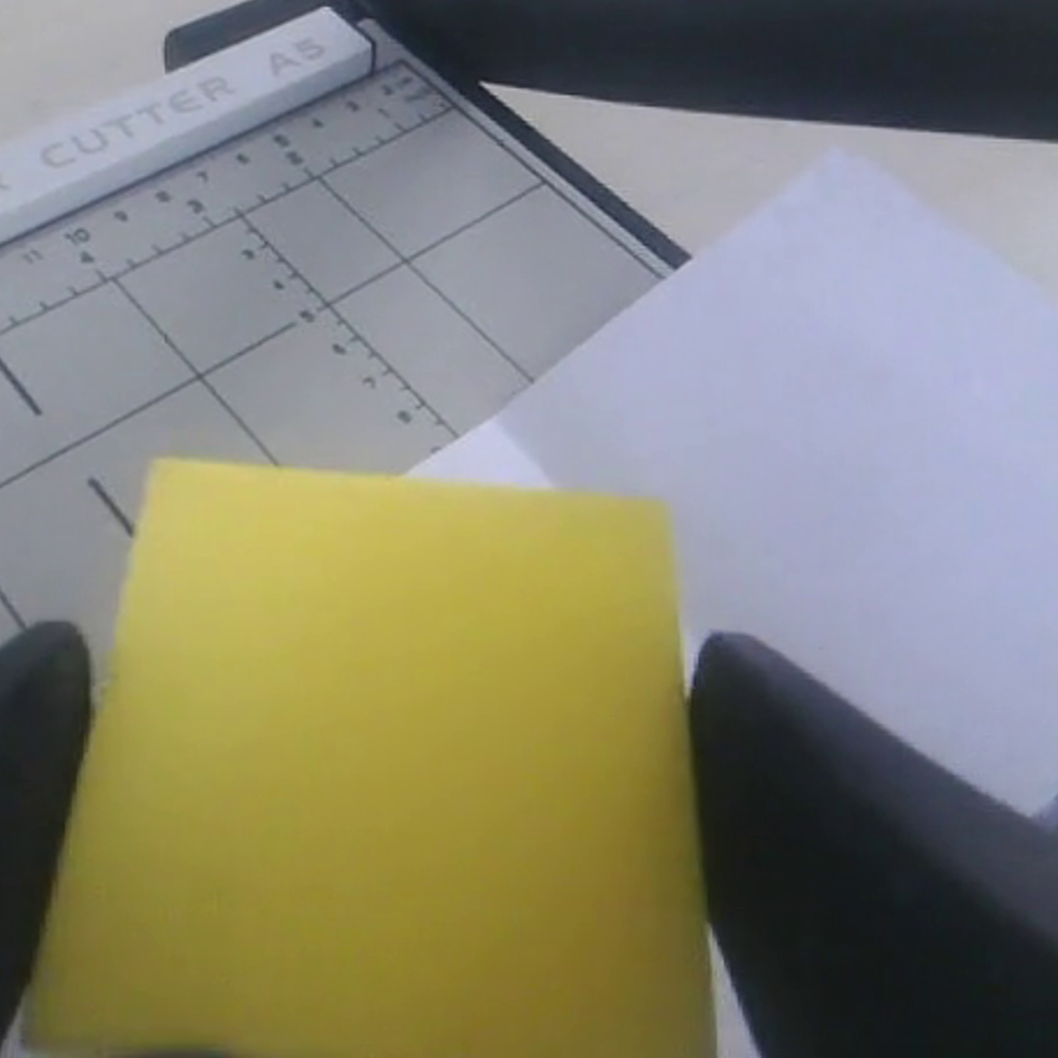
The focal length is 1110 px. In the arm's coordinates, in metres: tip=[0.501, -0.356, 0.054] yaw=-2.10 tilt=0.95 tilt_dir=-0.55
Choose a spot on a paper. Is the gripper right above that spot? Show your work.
Paper: pixel (381, 824)
Spot straight below the gripper: (391, 712)
Error right in the picture ≈ -0.002 m
Error up in the picture ≈ -0.015 m
Picture right, in the arm's axes = (cos(yaw), sin(yaw)) = (cos(-2.10), sin(-2.10)) = (-0.505, -0.863)
Picture up, in the arm's axes = (-sin(yaw), cos(yaw)) = (0.863, -0.505)
Move = error right * picture right + error up * picture up = -0.002 * (-0.505, -0.863) + (-0.015) * (0.863, -0.505) = (-0.012, 0.009) m
New position = tip + move = (0.501, -0.356) + (-0.012, 0.009) = (0.489, -0.347) m
Length of the move = sqrt((-0.012)^2 + 0.009^2) = 0.015 m
Lined up (within 0.02 m)? 0.015 < 0.02, so yes
